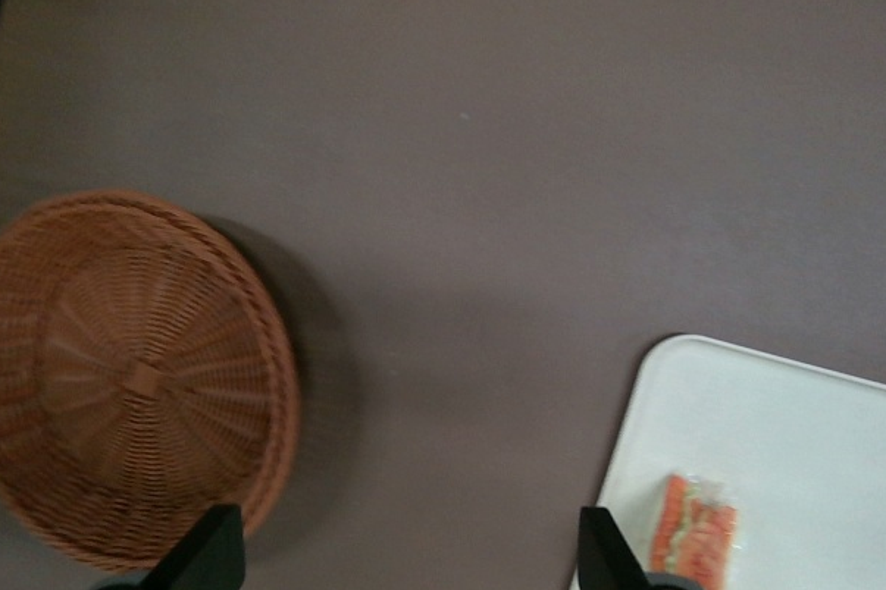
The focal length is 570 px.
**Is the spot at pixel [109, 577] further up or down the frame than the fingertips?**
Down.

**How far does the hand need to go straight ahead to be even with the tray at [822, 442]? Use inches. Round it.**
About 9 in.

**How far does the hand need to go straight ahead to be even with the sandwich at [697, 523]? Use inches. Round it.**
About 8 in.

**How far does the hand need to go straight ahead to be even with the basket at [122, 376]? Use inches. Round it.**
About 12 in.

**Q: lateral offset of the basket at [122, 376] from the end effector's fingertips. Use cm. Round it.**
Left: 26 cm.

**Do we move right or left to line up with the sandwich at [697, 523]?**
Right.

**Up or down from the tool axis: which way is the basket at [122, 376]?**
Down.

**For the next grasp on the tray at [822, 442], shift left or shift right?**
Right.

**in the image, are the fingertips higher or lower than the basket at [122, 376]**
Lower.

